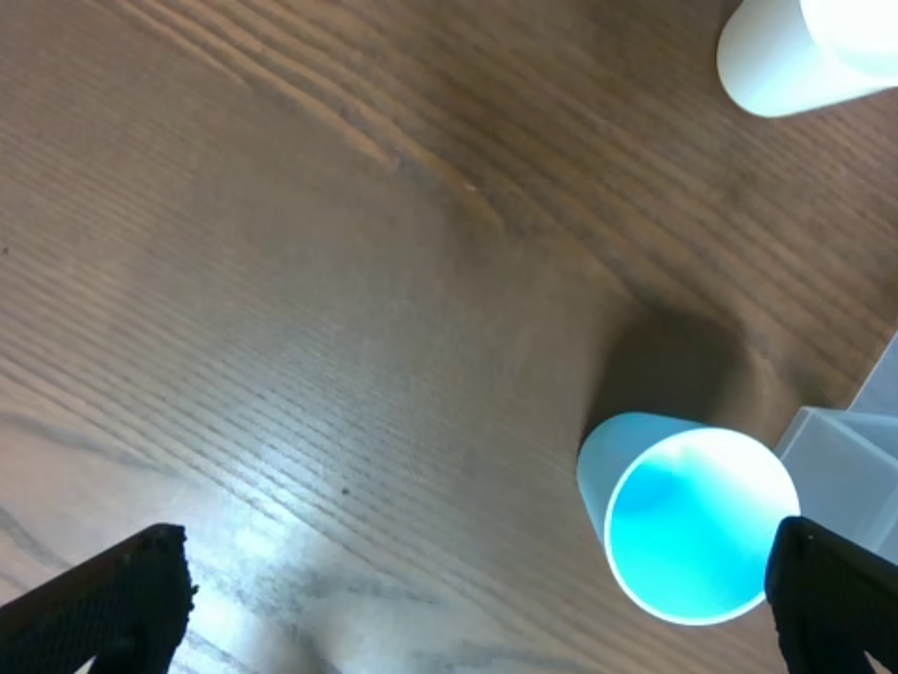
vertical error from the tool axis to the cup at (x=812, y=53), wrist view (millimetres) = 68 up
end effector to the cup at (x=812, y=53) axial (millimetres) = 177
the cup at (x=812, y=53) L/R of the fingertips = right
